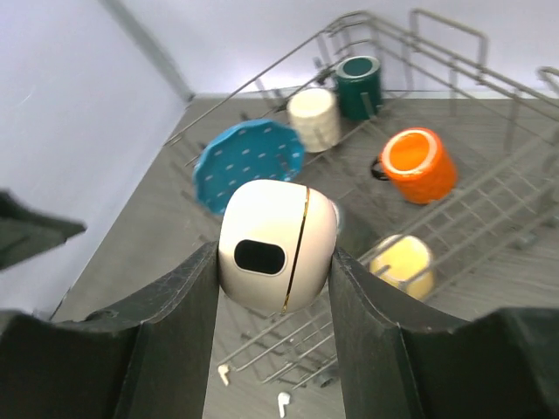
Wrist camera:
The cream charging case at pixel [276, 246] has a width of 0.042 metres.
The range from the camera to the cream charging case at pixel [276, 246] is 0.125 metres.
